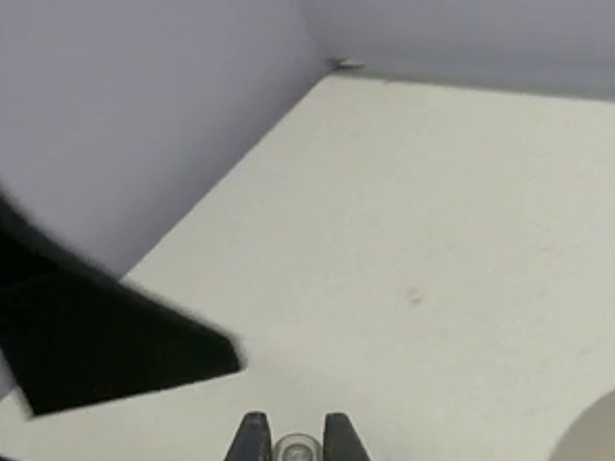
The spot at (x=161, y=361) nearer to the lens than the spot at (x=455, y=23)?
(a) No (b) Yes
b
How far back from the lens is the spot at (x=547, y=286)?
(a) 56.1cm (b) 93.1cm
a
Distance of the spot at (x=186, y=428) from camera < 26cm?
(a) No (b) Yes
a
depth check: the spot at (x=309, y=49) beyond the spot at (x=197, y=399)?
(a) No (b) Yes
b
